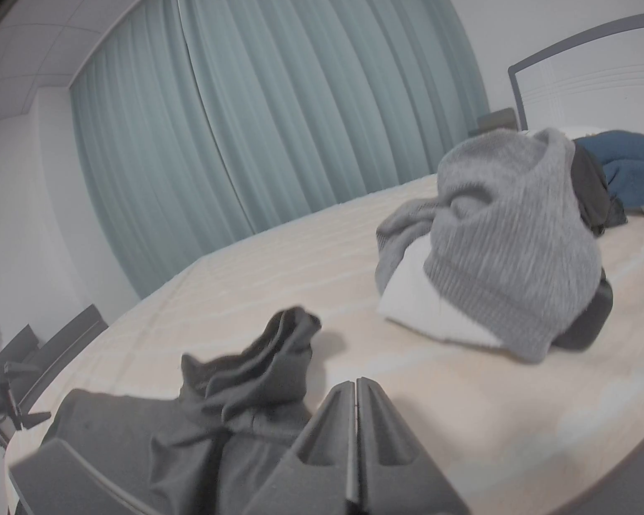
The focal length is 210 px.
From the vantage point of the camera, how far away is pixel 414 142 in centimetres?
111.3

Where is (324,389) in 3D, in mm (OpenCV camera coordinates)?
(0, 83, 121)

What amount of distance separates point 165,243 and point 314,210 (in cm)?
128.6

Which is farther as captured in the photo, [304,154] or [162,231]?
[162,231]

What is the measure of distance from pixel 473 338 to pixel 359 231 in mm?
352

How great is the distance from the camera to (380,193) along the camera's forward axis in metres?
0.85

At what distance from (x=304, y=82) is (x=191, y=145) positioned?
84.1 cm

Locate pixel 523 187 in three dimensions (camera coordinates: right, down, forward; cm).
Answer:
(9.3, -3.5, 7.3)

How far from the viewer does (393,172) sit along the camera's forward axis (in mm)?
1198

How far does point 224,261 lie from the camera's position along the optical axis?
733mm

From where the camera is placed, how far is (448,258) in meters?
0.10

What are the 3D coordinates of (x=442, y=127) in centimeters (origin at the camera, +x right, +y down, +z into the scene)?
(72.4, -82.7, 109.9)

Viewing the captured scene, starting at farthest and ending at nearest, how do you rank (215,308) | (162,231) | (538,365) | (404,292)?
(162,231) → (215,308) → (404,292) → (538,365)

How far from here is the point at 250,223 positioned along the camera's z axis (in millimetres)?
1435

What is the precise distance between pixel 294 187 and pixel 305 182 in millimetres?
76

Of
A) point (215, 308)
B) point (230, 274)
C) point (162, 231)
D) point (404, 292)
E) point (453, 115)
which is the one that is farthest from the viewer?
point (162, 231)

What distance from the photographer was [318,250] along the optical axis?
406 millimetres

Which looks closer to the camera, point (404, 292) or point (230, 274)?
point (404, 292)

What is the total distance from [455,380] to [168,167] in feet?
6.19

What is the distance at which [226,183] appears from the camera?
4.437ft

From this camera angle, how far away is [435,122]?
1082mm

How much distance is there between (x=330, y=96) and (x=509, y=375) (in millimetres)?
1415
